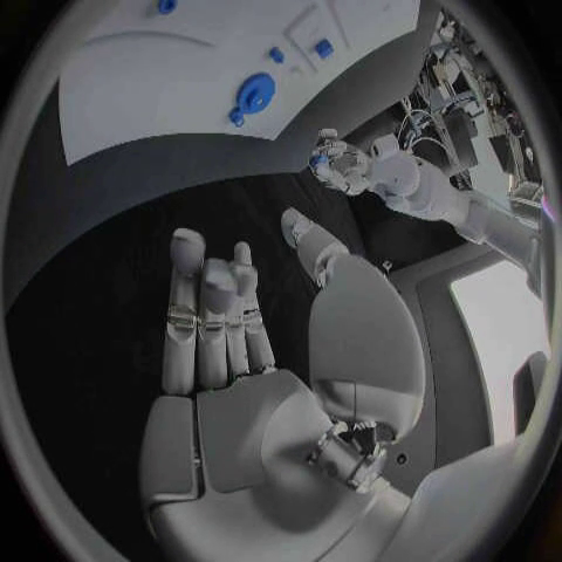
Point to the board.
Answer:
(141, 82)

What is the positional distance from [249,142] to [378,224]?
10.926ft

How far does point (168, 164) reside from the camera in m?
0.20

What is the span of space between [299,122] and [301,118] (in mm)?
11

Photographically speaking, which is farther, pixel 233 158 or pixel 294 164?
pixel 294 164

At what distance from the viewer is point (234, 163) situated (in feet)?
1.12

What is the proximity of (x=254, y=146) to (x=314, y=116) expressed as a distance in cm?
17.7

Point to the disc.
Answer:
(253, 89)

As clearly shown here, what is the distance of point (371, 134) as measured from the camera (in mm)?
1203

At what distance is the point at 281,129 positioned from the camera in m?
0.30

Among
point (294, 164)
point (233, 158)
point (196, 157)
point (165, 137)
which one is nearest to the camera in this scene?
point (165, 137)

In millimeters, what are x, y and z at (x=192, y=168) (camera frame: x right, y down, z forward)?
(-164, -175, 252)

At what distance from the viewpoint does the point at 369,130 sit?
1196mm

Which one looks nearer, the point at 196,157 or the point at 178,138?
the point at 178,138

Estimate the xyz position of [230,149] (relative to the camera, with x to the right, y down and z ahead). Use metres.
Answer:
(-0.098, -0.220, 0.279)

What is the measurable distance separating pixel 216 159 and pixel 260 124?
0.356ft

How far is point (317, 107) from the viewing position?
0.29 metres

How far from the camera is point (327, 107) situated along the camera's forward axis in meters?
0.30

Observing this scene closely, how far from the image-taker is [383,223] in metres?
2.70
